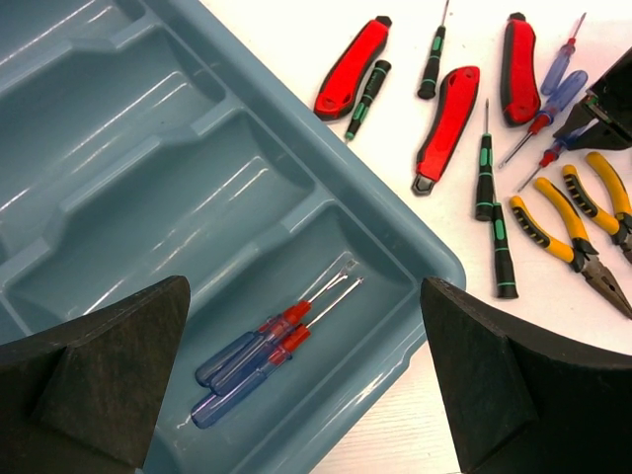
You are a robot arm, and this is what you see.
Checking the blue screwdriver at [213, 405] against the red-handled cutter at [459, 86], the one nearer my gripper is the blue screwdriver.
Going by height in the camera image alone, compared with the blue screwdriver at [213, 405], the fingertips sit higher.
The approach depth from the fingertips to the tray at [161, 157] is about 0.171 m.
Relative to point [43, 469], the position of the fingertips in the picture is higher.
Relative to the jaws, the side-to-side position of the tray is 0.123 m left.
